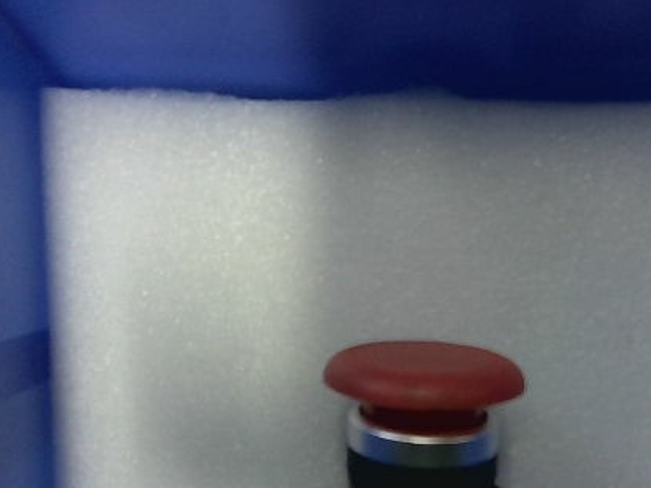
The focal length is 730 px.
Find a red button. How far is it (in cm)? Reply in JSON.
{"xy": [436, 388], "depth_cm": 13.9}
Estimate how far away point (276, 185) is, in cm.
16.2
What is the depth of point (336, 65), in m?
0.15
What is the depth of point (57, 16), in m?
0.14
